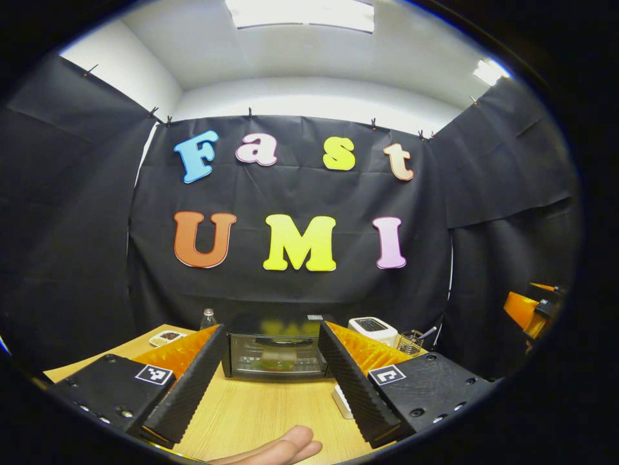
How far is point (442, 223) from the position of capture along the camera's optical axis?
3.151 feet

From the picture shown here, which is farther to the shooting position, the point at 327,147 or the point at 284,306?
the point at 327,147

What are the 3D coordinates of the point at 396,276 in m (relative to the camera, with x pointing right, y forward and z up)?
(0.429, 0.922, -0.237)

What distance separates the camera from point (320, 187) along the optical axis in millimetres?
1011

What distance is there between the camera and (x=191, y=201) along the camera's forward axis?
864 millimetres

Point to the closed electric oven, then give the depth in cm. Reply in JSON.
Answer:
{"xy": [275, 354], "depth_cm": 42.1}

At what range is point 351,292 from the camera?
0.871 m

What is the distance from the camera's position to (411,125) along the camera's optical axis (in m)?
1.198

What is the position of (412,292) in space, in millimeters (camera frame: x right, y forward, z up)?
(538, 913, -336)

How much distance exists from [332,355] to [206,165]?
108.3cm

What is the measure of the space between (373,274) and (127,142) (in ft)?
4.677

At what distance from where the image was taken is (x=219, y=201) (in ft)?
2.955

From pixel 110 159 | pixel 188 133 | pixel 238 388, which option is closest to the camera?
pixel 238 388

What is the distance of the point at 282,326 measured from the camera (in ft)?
1.607

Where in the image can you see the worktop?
(260, 413)

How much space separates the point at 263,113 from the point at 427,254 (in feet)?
4.517

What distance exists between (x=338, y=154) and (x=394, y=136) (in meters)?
0.442

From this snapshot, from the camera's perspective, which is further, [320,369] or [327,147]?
[327,147]

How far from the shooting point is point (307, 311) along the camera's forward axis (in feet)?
2.707
